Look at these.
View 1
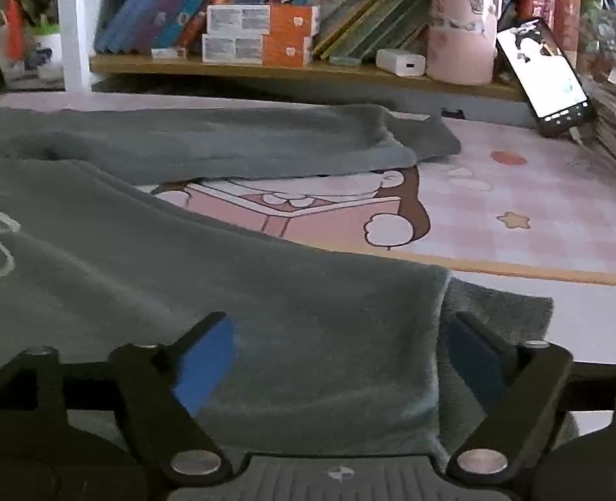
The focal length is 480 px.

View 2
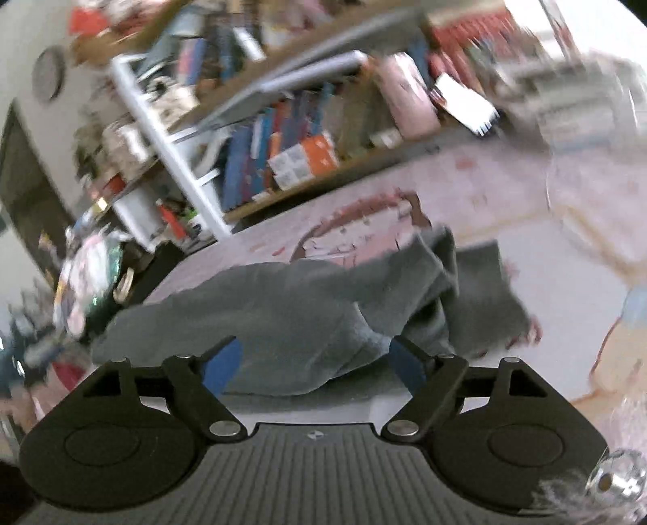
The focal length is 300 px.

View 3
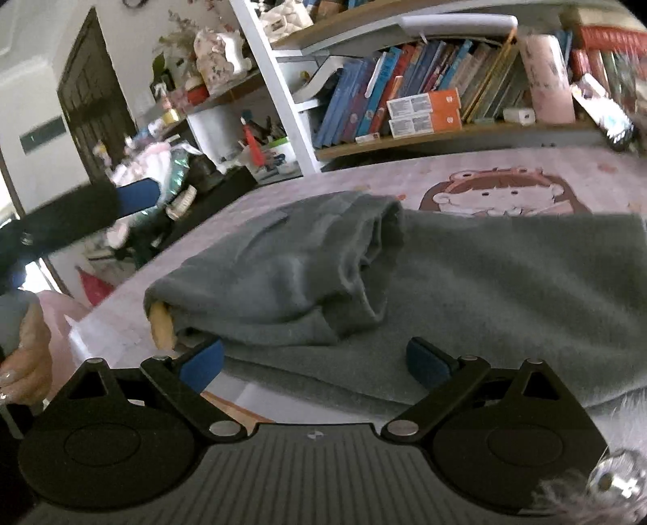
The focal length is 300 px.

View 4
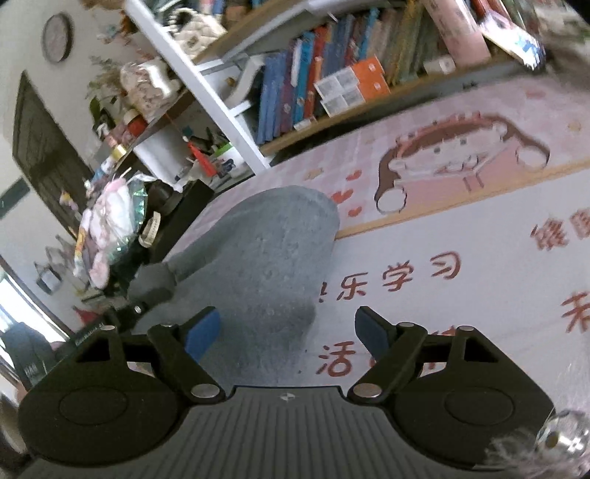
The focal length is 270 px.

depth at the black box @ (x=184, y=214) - 70 cm
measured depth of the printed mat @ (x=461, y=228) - 18 cm
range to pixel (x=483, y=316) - 13 cm
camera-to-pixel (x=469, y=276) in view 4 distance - 15 cm
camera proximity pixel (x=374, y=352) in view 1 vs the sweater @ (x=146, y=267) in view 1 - pixel (x=374, y=352) in view 1
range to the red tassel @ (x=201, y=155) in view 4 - 70 cm
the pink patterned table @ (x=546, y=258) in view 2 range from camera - 19 cm
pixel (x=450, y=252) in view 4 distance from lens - 17 cm
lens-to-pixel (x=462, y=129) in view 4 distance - 28 cm
